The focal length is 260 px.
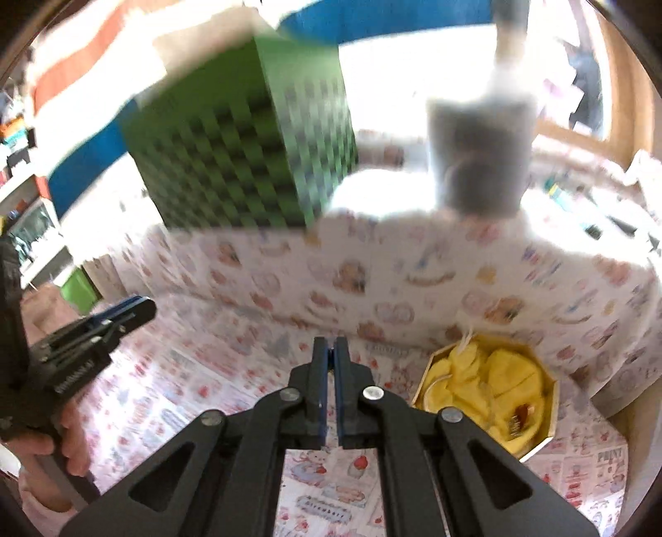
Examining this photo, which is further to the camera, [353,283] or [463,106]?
[353,283]

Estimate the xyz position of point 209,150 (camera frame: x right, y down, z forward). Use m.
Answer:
(-0.083, -0.088, 0.144)

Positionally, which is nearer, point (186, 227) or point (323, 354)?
point (323, 354)

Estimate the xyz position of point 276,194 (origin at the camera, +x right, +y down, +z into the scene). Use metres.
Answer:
(-0.034, -0.055, 0.154)

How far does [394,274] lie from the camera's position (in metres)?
0.191

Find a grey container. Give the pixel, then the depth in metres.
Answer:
(480, 153), 0.124 metres

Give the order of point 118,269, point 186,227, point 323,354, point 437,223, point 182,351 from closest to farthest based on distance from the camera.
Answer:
point 323,354
point 437,223
point 186,227
point 182,351
point 118,269

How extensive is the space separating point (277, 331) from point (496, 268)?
237 millimetres

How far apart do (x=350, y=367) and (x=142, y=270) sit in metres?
0.457

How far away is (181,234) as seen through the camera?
0.864 feet

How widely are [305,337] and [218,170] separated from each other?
19.4 centimetres

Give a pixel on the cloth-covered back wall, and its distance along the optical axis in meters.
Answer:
(414,281), 0.188 meters

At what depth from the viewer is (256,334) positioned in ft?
0.948

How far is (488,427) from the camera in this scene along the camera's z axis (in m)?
0.146

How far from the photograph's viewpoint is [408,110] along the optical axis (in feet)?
0.695

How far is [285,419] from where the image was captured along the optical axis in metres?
0.072

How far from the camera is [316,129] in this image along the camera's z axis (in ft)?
0.497

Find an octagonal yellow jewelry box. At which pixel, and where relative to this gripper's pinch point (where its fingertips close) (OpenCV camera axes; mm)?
[490,388], offset (140, 59, 43)

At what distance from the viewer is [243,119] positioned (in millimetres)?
121

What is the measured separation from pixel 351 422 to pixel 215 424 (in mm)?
43
